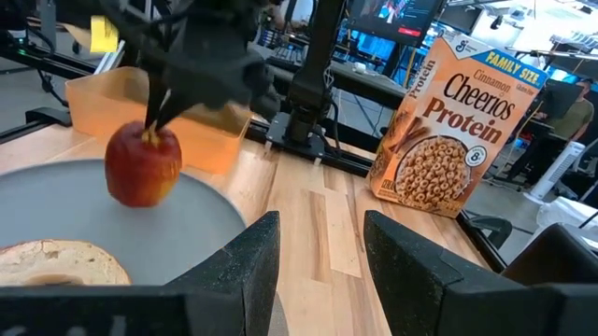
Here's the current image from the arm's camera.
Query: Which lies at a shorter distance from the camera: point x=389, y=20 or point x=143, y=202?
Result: point x=143, y=202
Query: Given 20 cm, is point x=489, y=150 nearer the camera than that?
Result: no
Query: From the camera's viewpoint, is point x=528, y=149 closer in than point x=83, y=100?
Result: no
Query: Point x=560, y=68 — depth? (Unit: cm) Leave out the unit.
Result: 412.5
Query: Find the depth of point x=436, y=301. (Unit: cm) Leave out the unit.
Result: 6.5
